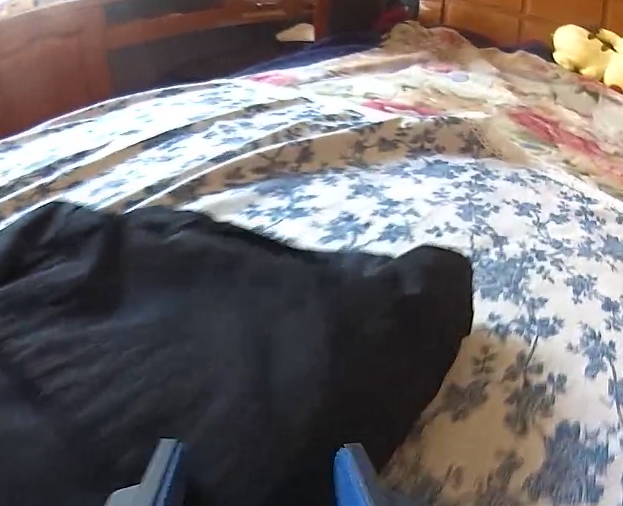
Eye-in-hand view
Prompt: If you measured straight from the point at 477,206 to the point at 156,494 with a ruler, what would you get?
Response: 43.2 cm

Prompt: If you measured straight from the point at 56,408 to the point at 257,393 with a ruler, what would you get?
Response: 6.9 cm

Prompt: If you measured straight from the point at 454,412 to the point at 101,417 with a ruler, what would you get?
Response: 18.5 cm

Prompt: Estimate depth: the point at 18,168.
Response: 50.4 cm

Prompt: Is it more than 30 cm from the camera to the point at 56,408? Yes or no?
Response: No

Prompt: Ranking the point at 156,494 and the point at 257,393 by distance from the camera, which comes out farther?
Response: The point at 257,393

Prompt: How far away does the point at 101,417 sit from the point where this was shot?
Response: 12.2 cm

